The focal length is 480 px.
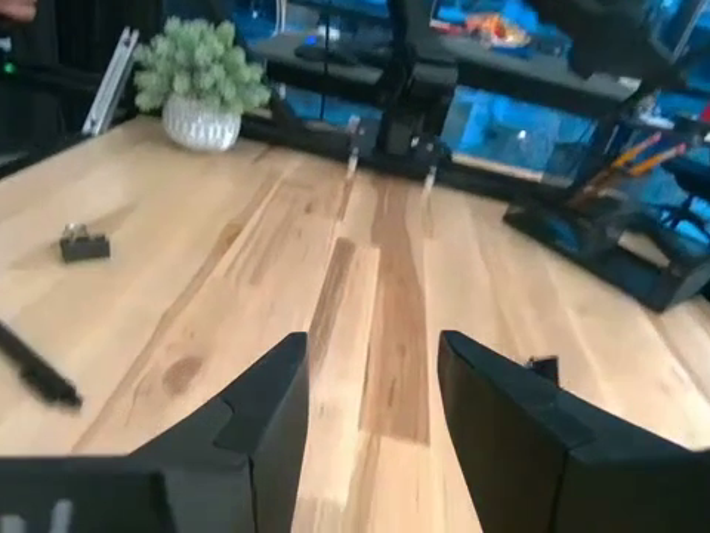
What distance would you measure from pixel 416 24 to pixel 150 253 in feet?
1.472

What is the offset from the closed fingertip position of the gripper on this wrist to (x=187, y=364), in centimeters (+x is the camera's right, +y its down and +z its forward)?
(-10.9, 4.2, 18.0)

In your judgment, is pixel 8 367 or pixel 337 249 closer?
pixel 8 367

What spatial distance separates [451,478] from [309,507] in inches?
3.23

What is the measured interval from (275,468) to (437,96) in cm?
60.8

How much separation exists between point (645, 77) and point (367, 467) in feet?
1.501

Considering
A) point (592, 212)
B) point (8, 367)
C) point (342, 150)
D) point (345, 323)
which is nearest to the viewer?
point (8, 367)

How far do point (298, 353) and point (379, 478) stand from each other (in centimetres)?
18.9

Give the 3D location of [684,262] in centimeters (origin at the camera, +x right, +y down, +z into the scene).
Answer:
(34.7, -0.4, 52.0)

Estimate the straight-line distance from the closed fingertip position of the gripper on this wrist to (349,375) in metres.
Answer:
0.212

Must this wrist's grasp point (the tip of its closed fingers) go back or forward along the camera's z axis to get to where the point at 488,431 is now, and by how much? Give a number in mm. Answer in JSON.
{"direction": "back", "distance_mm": 30}

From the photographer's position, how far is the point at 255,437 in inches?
2.40

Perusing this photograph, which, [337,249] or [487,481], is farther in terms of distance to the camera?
[337,249]

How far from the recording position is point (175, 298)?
0.341 metres

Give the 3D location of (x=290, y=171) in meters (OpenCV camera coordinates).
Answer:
(-0.081, -0.119, 0.597)

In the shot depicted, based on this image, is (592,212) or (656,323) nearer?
(656,323)

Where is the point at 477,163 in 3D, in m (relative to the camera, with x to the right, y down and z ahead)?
(0.190, -0.161, 0.763)

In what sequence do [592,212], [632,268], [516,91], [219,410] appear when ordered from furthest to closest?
[516,91] → [592,212] → [632,268] → [219,410]

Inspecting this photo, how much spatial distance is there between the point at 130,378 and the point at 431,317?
22.7 centimetres

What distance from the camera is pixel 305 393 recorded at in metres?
0.092

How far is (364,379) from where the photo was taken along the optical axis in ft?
1.031

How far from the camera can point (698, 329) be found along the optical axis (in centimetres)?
47.8

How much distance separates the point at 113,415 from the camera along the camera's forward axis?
0.247 m

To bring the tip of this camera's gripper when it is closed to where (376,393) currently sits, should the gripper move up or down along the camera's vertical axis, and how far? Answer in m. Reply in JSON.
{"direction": "down", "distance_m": 0.062}

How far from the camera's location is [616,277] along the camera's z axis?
1.695ft

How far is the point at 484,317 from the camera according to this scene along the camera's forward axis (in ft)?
1.346

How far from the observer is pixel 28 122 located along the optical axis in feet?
7.502
